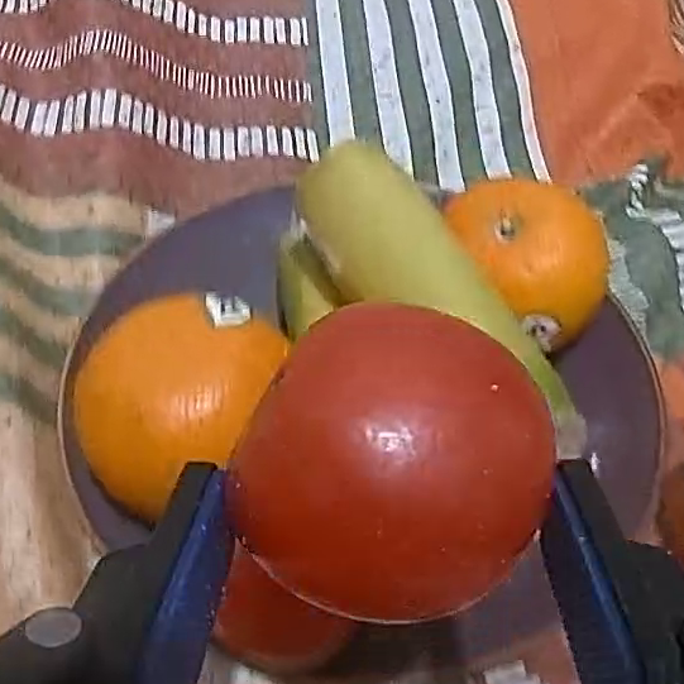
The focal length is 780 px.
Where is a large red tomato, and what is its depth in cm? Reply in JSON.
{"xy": [392, 468], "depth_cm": 9.7}
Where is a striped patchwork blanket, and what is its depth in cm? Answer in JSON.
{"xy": [42, 34], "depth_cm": 30.5}
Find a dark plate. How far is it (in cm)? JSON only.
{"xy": [224, 250], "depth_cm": 27.3}
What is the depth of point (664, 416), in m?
0.243
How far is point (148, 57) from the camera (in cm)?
31.6
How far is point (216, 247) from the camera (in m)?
0.274
